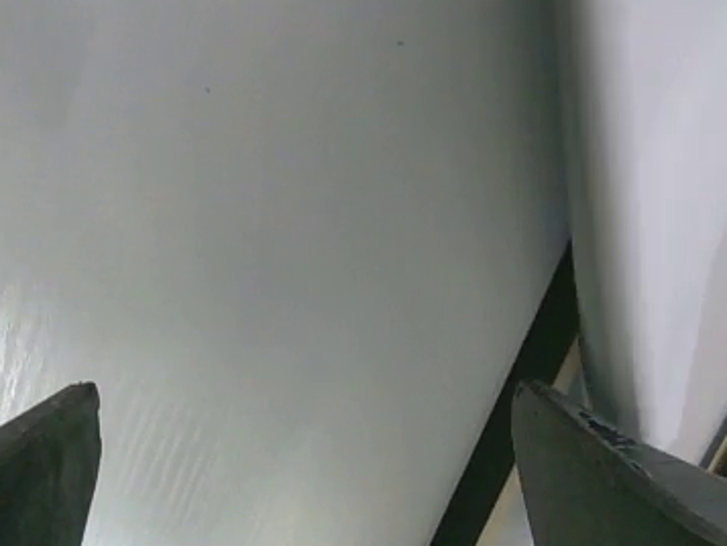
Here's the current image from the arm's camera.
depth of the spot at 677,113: 32.7 cm
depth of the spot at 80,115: 16.0 cm
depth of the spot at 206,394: 21.7 cm
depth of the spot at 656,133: 32.3 cm
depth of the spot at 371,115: 21.5 cm
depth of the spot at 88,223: 17.1 cm
